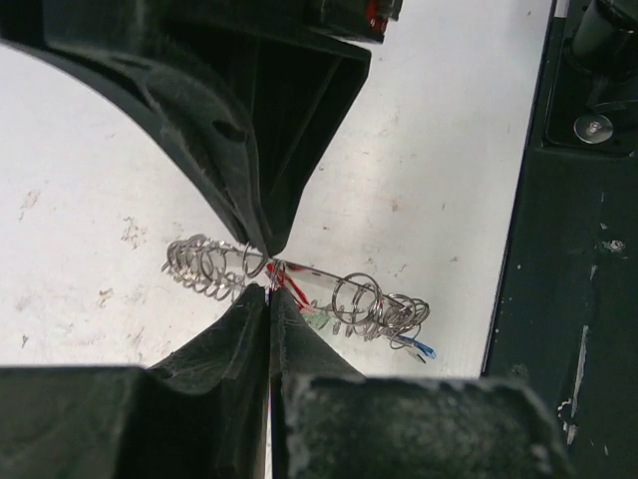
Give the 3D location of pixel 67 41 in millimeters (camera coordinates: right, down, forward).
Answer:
(-42, -33, 69)

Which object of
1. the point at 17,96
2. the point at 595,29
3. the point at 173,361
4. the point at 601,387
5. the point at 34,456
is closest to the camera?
the point at 34,456

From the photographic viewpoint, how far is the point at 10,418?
29 millimetres

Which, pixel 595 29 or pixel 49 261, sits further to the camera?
pixel 49 261

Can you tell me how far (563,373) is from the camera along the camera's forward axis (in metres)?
0.343

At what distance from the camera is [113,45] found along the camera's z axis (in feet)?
0.210

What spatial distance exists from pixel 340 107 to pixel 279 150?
0.105 feet

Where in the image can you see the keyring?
(364, 293)

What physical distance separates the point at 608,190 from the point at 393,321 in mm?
214

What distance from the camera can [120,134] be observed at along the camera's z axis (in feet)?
1.562

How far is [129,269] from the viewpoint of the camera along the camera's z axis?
1.380 ft

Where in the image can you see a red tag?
(291,285)

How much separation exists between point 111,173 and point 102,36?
44.5cm

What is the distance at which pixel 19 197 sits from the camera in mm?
469

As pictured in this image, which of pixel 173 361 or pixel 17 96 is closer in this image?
pixel 173 361

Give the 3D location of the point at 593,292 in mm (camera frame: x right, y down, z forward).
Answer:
(218, 43, 359)

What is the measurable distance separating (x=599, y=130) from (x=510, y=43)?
12.3 centimetres

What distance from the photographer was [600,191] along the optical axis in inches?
15.09

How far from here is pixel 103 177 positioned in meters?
0.461
